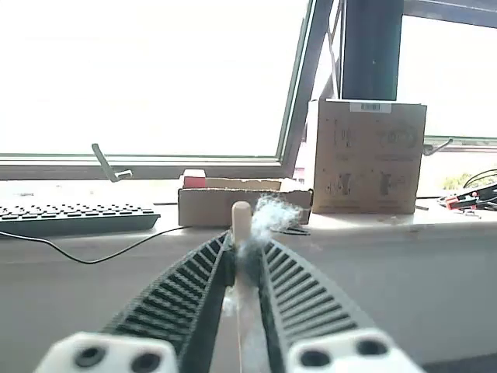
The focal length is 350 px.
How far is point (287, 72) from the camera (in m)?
0.769
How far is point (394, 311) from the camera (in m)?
0.576
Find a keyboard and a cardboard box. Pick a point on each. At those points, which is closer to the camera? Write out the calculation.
Keyboard: at (29, 219), depth ≈ 40.1 cm
Cardboard box: at (365, 144), depth ≈ 55.0 cm
Compare the depths: 40.1 < 55.0
Closer to the camera: keyboard
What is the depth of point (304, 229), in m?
0.481
